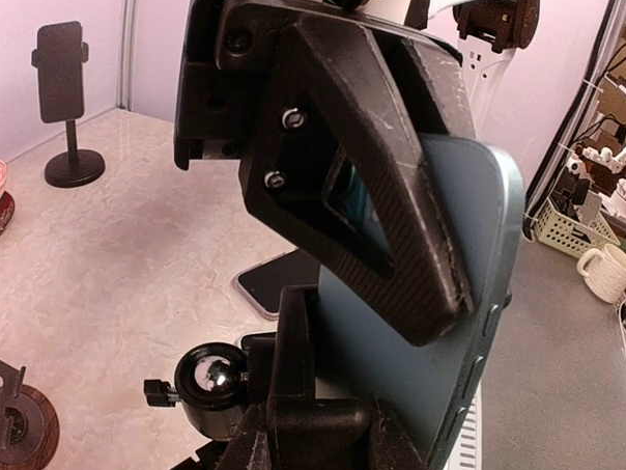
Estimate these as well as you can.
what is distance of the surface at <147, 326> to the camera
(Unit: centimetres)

35.1 centimetres.

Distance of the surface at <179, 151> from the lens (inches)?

4.5 inches.

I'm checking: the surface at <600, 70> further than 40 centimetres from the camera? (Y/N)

Y.

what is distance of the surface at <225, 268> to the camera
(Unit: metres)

0.446 metres.

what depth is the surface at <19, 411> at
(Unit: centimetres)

22.0 centimetres.

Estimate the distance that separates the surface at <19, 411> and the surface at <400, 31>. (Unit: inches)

14.8 inches.

